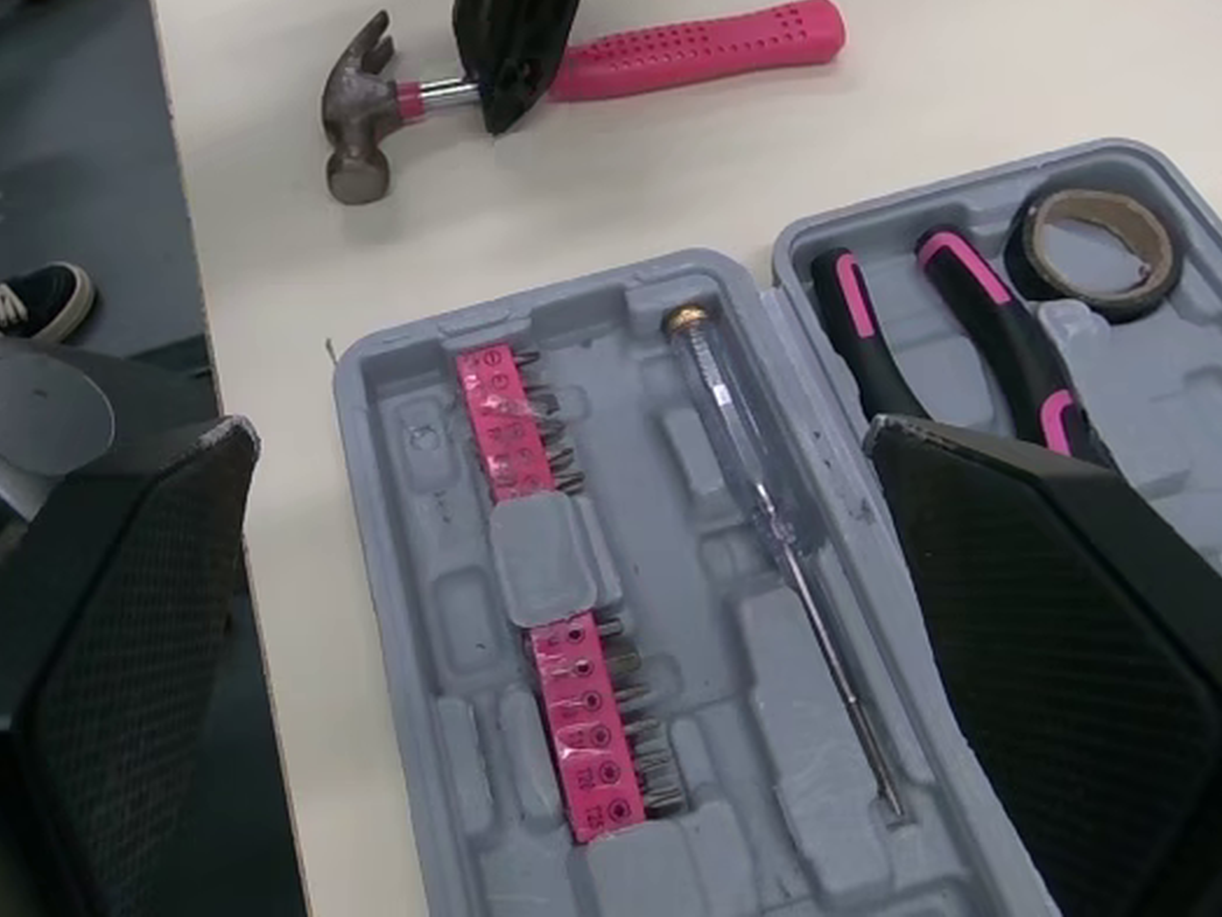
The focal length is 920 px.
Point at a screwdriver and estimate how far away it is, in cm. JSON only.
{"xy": [731, 425], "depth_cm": 24.1}
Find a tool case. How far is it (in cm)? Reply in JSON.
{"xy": [782, 829], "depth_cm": 19.6}
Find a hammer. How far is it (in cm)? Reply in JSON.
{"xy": [367, 106], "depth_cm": 30.9}
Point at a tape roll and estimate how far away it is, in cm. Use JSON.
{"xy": [1118, 215], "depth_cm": 25.9}
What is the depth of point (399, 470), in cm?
25.1
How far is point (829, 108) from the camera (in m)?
0.299
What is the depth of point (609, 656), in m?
0.216
